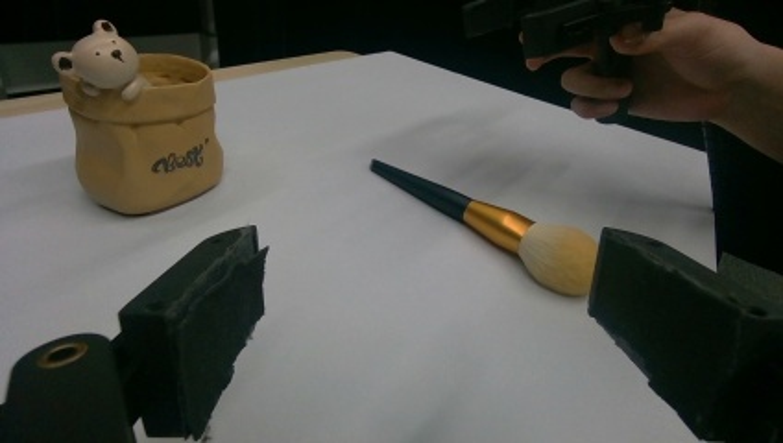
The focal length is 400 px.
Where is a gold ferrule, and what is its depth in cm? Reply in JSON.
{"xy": [499, 224], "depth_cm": 26.3}
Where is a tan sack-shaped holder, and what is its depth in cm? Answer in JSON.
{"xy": [148, 146], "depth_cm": 22.4}
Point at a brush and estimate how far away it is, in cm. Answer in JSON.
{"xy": [556, 248], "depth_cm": 23.5}
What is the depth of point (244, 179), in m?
0.293
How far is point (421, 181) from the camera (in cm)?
30.5
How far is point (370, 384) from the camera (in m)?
0.175
